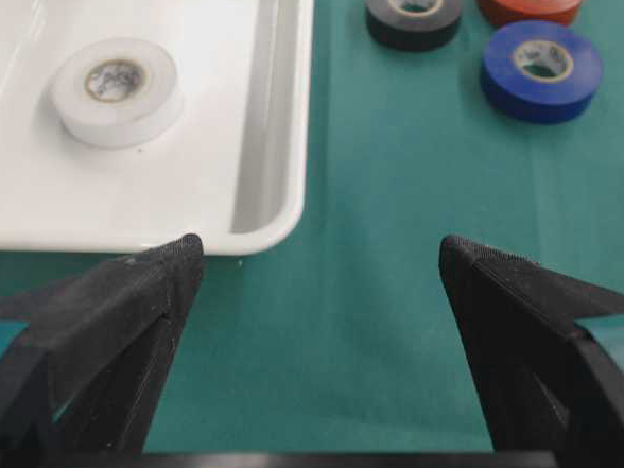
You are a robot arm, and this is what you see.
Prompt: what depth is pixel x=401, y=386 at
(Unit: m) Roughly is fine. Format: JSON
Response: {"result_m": 0.33}

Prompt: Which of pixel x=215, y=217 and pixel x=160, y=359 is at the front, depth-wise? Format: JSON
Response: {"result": "pixel x=160, y=359"}

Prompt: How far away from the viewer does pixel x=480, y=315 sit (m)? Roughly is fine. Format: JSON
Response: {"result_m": 0.14}

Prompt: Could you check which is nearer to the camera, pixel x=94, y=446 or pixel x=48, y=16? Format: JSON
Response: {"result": "pixel x=94, y=446"}

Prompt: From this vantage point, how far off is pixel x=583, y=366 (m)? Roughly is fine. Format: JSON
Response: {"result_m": 0.09}

